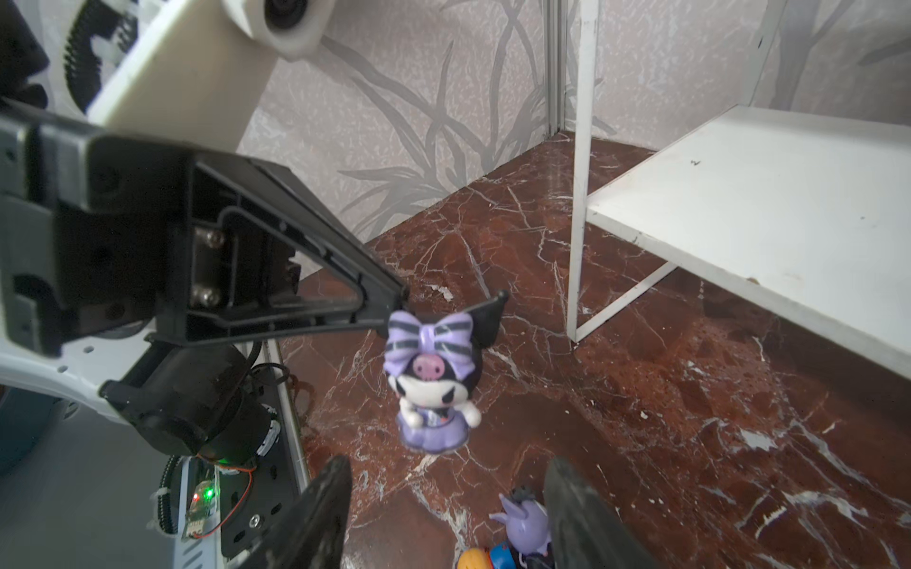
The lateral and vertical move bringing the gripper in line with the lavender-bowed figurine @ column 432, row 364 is 0.3 cm left and 1.7 cm up.
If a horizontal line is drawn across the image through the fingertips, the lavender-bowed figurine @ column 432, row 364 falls above it.
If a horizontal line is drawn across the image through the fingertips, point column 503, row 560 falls below it.
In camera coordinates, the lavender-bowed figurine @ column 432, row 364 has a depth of 10.8 cm.
